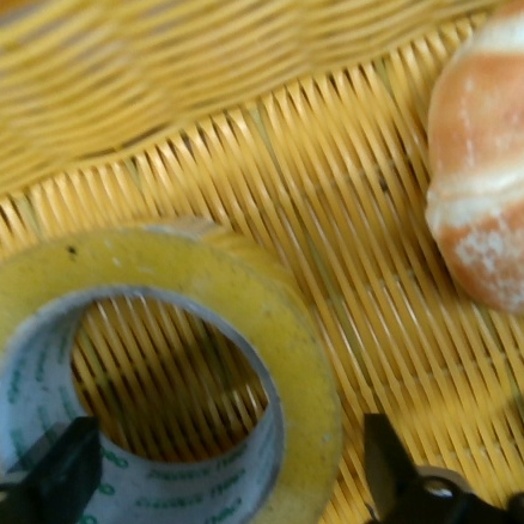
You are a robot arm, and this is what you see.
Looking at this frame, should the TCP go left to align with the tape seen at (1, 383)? yep
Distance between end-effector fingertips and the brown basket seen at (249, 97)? approx. 11.2 cm
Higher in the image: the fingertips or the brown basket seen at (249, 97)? the brown basket seen at (249, 97)
